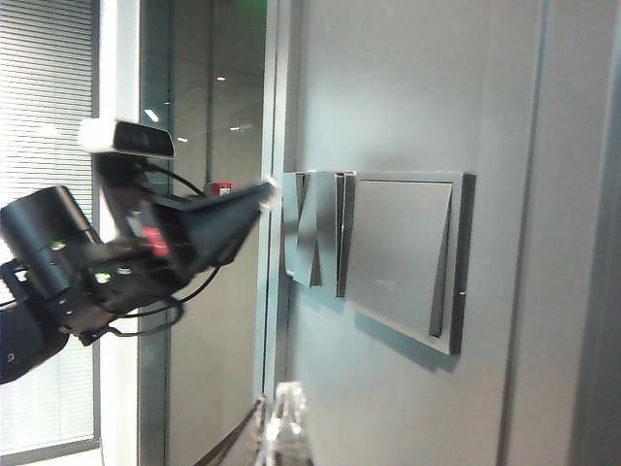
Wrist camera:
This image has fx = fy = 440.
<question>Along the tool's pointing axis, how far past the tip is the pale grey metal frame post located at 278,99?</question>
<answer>about 337 mm</answer>
